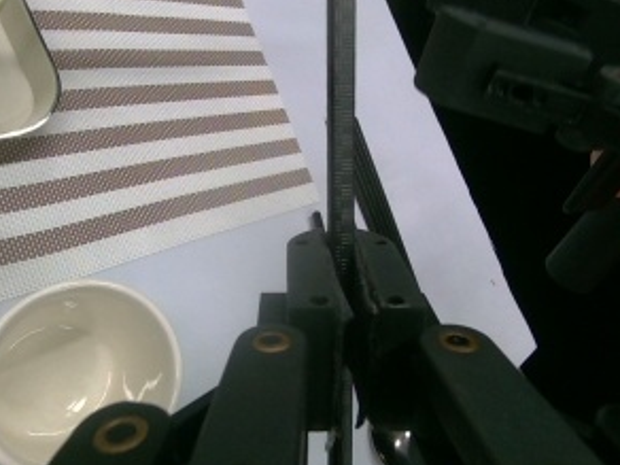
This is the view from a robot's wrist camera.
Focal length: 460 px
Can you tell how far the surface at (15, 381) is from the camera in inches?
7.0
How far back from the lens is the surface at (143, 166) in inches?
9.7
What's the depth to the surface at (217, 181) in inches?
10.8
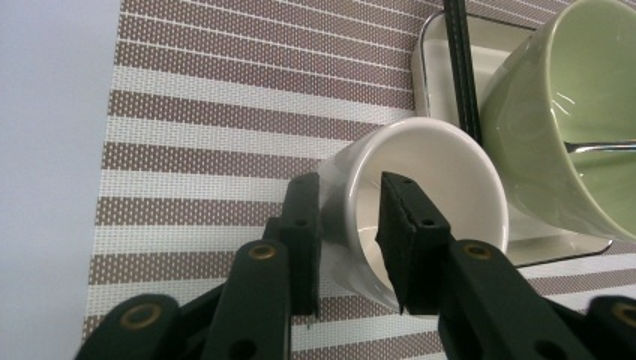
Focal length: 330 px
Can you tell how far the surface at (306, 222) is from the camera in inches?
3.1
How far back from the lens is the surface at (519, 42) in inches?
8.8
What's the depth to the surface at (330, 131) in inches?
6.7
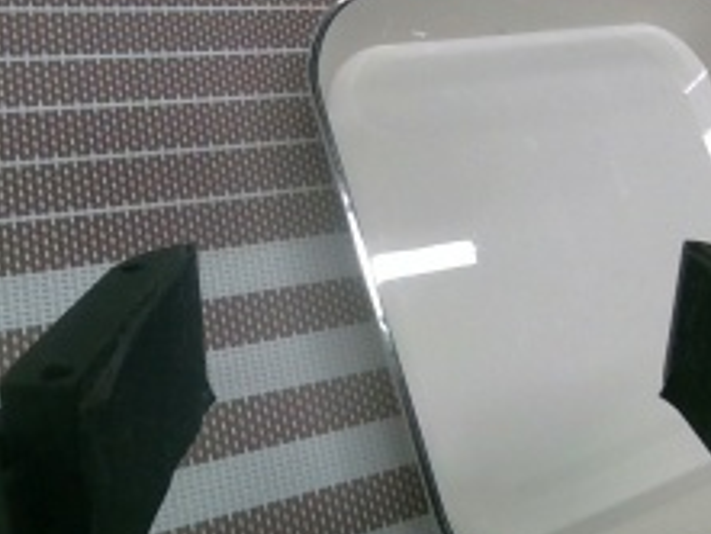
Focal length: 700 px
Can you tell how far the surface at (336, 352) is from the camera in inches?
6.4
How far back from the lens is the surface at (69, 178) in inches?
6.0
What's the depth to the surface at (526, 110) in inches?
7.7
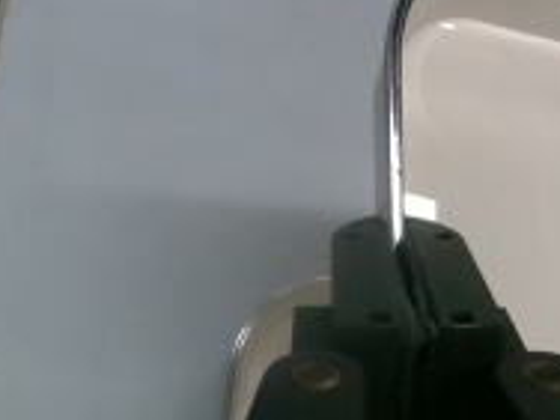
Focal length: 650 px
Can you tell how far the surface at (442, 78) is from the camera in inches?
6.6
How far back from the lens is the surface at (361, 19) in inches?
9.7
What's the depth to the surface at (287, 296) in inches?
7.6
